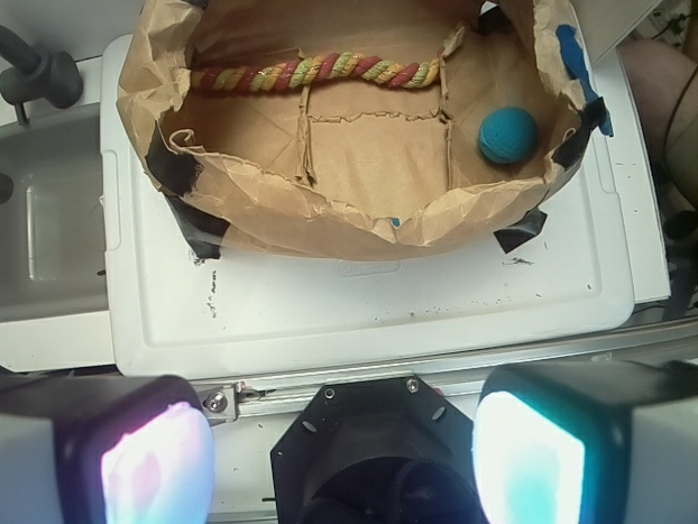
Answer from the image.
The surface at (637, 16) is how far from the surface at (158, 340)? Answer in a sentence. The direct distance between the surface at (158, 340) and the surface at (637, 16) works out to 42.7 centimetres.
For this image, determine the depth of the surface at (331, 49). Answer in a sentence. The range from the camera to the surface at (331, 49) is 29.6 centimetres.
Need depth of the surface at (653, 356) from the camera. Answer in a sentence. The surface at (653, 356) appears at a camera distance of 27.8 centimetres.
How much distance separates the camera from the surface at (637, 16)? Answer in a sentence. The distance between the lens and the surface at (637, 16) is 24.3 centimetres.
Find the real distance, not the image one, between the surface at (653, 356) and the surface at (140, 169). Answer in a sentence. The surface at (653, 356) and the surface at (140, 169) sit about 43.2 centimetres from each other.
Does the surface at (517, 126) fall at a range of less than 15 centimetres from the camera? Reply YES or NO. NO
What's the camera's distance to the surface at (140, 169)? Answer in a sentence. The depth of the surface at (140, 169) is 28.7 centimetres.
How far does the surface at (158, 340) lie from the point of view of this shot? Answer in a sentence. Seen from the camera, the surface at (158, 340) lies at a depth of 27.4 centimetres.
